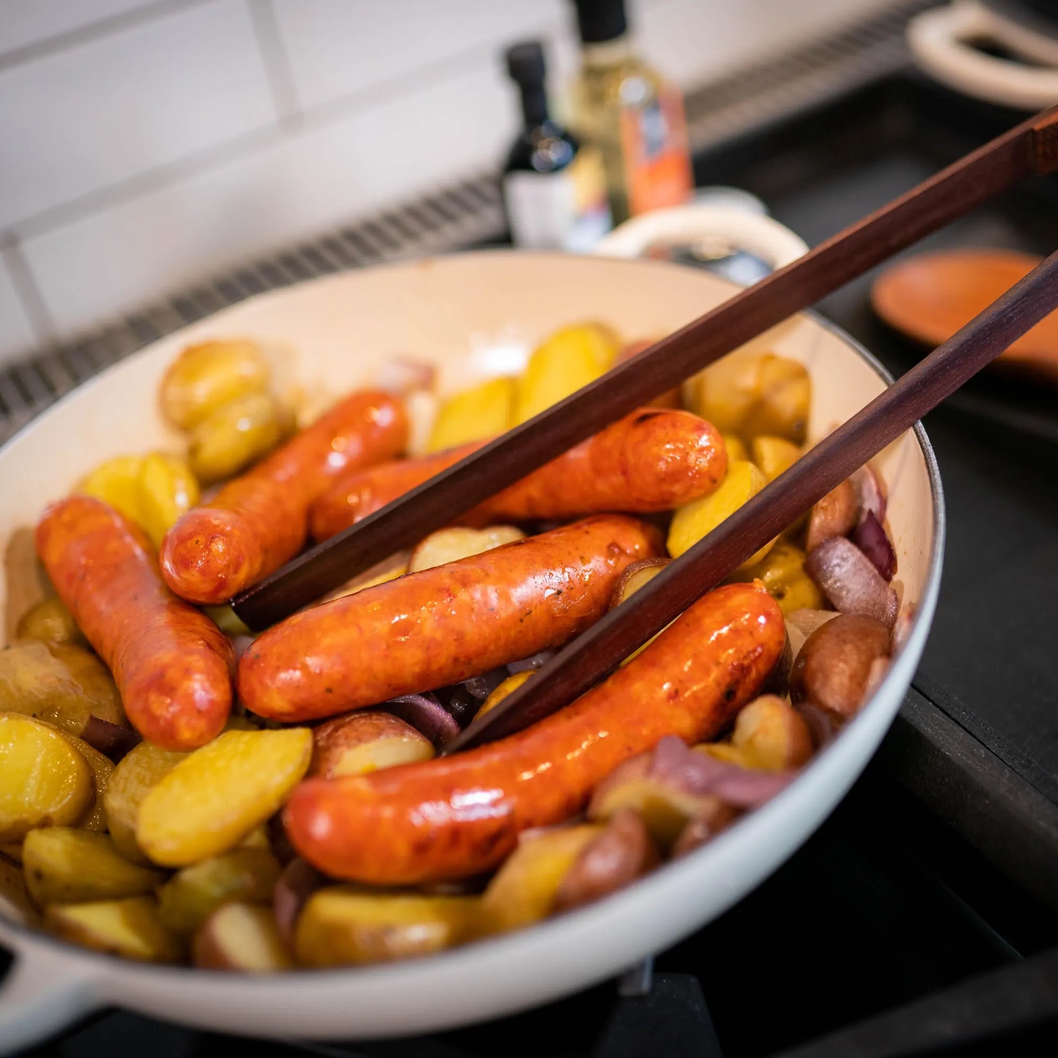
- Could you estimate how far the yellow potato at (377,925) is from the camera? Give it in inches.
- Looks like 11.7 in.
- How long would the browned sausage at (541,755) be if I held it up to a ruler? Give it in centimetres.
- Roughly 12.7 cm at its longest.
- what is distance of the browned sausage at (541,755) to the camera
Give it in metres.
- Roughly 0.326 m from the viewpoint.
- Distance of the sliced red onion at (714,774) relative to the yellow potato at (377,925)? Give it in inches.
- Roughly 3.3 in in a straight line.
